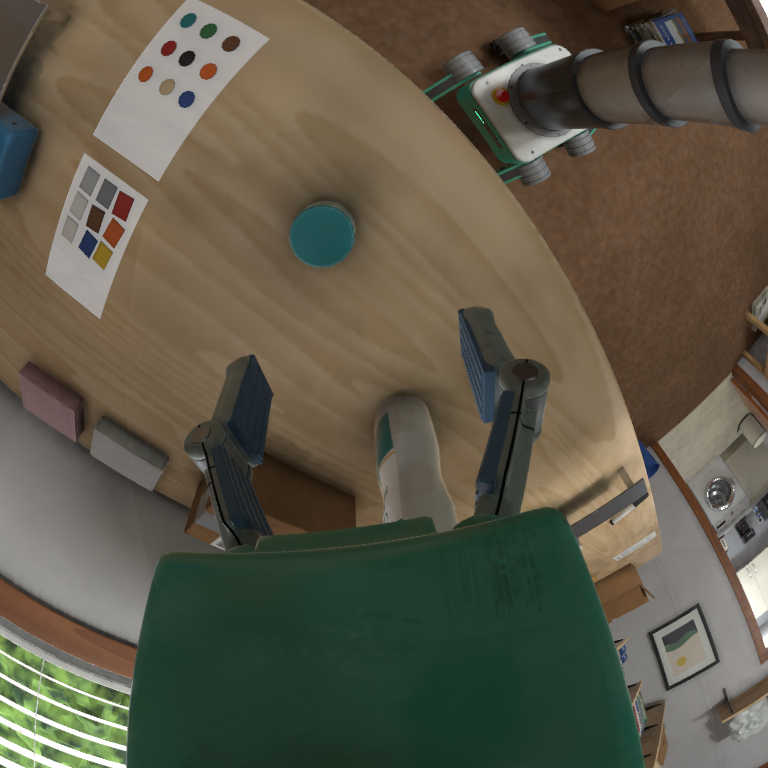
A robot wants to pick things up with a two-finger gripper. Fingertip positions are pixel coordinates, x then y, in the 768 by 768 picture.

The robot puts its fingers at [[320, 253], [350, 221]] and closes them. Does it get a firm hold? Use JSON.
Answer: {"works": false, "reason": "too_narrow"}

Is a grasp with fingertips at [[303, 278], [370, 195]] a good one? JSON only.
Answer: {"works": true}

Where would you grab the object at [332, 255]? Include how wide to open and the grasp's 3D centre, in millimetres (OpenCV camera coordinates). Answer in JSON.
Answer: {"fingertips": [[285, 213], [364, 246]], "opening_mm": 71, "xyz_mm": [-47, -123, 241]}

